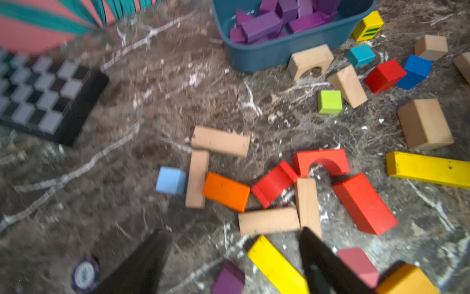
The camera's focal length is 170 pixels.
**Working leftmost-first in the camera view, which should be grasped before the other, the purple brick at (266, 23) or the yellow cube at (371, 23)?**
The purple brick

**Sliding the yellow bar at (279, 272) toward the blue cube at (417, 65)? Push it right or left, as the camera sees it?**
Right

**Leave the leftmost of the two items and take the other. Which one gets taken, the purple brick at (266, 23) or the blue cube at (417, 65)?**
The blue cube

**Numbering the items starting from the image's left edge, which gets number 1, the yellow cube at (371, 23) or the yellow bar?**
The yellow bar

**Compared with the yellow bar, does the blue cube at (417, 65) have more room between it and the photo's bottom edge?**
Yes

